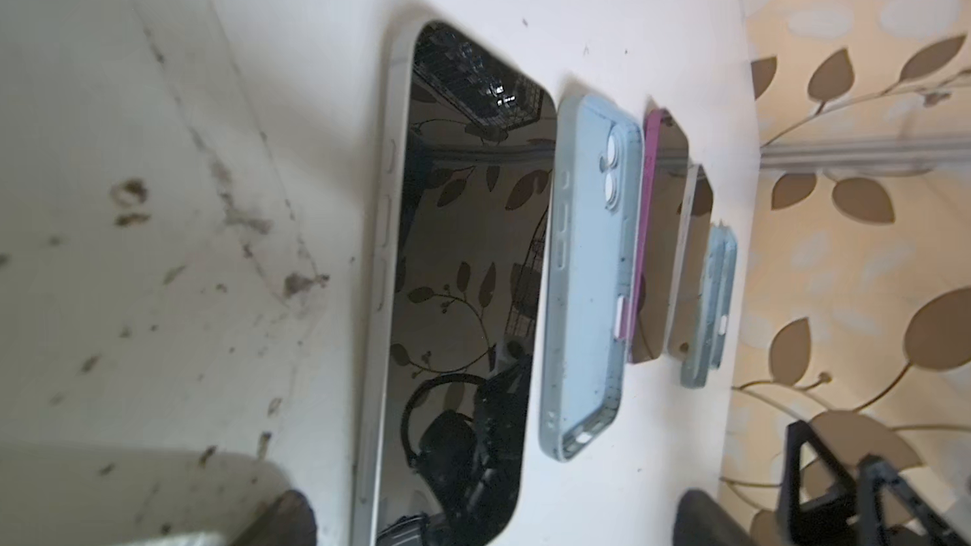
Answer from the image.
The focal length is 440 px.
Please estimate how far the phone case at x=596, y=206 lies ahead of the gripper tips along its pointing axis.
A: 14.3 cm
B: 6.7 cm
A: 14.3 cm
Tell me how to nudge the arm so it's aiming right at the phone case at x=596, y=206.
A: right: 5.1 cm, up: 1.6 cm
B: left: 5.1 cm, up: 1.6 cm
A: right: 5.1 cm, up: 1.6 cm
